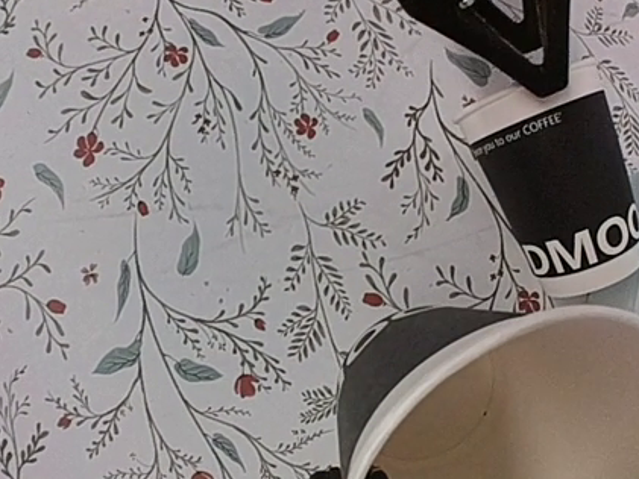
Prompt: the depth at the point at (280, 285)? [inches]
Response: Depth: 10.5 in.

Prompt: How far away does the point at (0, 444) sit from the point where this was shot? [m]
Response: It's 0.230 m away.

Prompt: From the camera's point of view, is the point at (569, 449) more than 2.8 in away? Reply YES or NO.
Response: YES.

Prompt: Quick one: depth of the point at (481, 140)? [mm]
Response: Looks like 241 mm.

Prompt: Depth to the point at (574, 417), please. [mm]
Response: The depth is 134 mm.

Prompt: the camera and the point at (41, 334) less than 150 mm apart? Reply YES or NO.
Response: NO.

